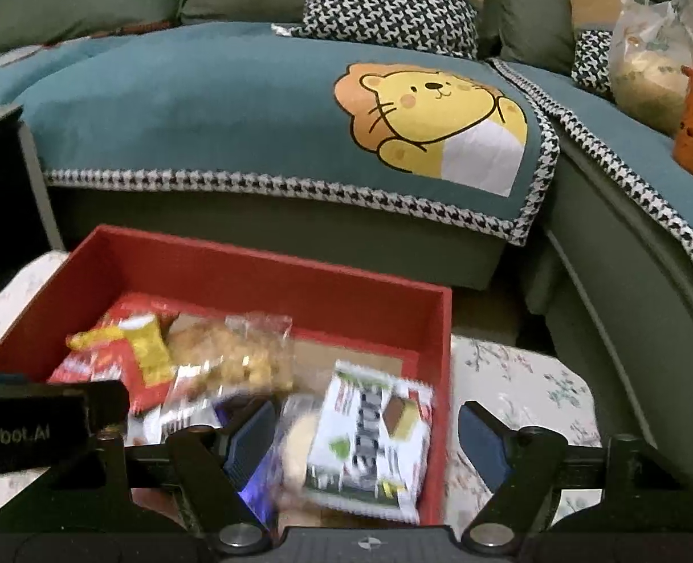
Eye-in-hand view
The spot at x=388, y=44 sits 68.5 centimeters from the camera.
The spot at x=358, y=262 sits 57.1 centimeters from the camera.
The spot at x=109, y=174 sits 46.9 centimeters from the camera.
The spot at x=407, y=391 sits 22.6 centimeters from the camera.
The spot at x=655, y=343 sits 29.1 centimeters from the camera.
The spot at x=620, y=138 sits 42.6 centimeters from the camera.
The distance between the lens and the spot at x=24, y=156 is 44.6 centimeters.
The actual distance between the spot at x=407, y=391 and the spot at x=620, y=138 is close to 43.6 centimeters.
